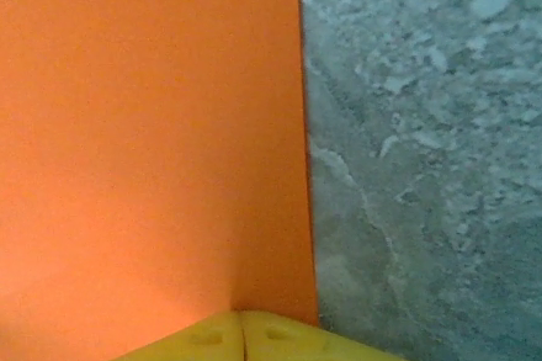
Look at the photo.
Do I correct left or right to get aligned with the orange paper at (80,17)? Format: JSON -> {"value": "left"}
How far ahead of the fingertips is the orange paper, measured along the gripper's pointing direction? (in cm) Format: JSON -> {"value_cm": 0.9}
